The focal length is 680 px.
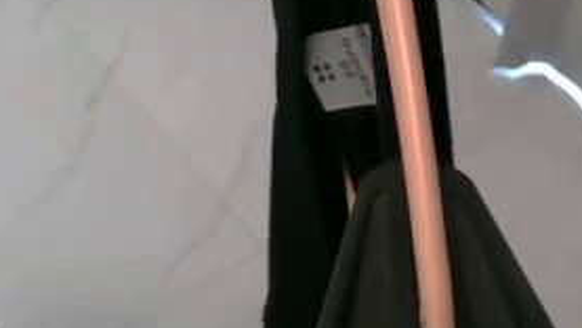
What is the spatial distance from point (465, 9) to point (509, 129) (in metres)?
0.44

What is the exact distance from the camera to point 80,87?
1625mm

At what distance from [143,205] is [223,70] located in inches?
16.79

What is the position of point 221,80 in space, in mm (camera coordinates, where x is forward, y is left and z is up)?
(1639, 160, 195)

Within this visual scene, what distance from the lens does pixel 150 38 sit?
174.1 cm

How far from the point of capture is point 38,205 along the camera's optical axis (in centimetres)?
140.1

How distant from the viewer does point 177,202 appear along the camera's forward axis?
1409 mm

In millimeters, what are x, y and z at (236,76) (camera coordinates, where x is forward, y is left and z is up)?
(1650, 126, 206)

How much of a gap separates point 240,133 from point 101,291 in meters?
0.46

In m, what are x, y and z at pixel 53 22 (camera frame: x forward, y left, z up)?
(1.779, 0.591, 0.354)

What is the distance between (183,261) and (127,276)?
0.11 meters

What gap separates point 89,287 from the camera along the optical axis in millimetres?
1277

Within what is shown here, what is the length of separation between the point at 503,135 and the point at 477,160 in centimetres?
10.4

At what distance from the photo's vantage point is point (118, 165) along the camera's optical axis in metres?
1.47

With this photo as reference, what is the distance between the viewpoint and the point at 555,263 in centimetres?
129.7

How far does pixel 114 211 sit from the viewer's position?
4.565ft

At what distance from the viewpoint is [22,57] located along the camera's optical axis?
5.532ft

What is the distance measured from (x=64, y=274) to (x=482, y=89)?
3.325ft
